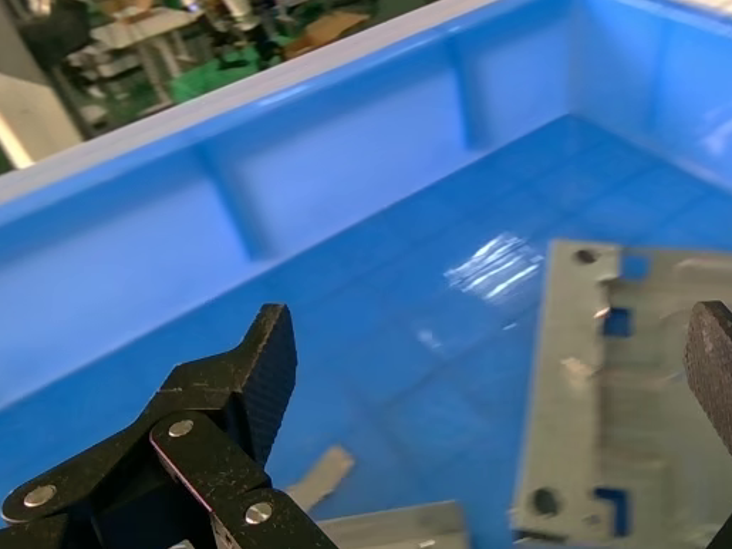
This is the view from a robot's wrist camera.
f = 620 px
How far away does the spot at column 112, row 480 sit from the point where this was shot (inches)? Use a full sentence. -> The spot at column 112, row 480 is at a depth of 4.0 in.
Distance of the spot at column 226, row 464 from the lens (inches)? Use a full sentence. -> The depth of the spot at column 226, row 464 is 3.9 in.
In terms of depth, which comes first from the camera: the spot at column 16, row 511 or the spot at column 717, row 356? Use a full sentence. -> Of the spot at column 16, row 511 and the spot at column 717, row 356, the camera is closer to the spot at column 16, row 511.
